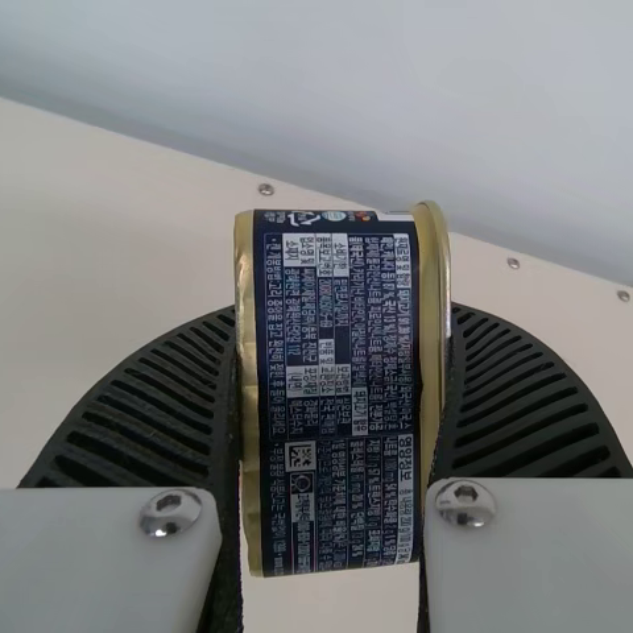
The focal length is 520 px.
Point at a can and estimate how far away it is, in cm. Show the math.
Location: (343, 290)
Endpoints: (340, 211), (350, 567)
Size in pixels = √((350 - 340)² + (567 - 211)²) = 356 px
Actual size ≈ 7.7 cm
Distance from the camera = focal length · actual size / size in pixels = 520 · 7.7 / 356 = 11.2 cm
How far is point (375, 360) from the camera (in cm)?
11.0
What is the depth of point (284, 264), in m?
0.11
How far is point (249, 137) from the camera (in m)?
0.50
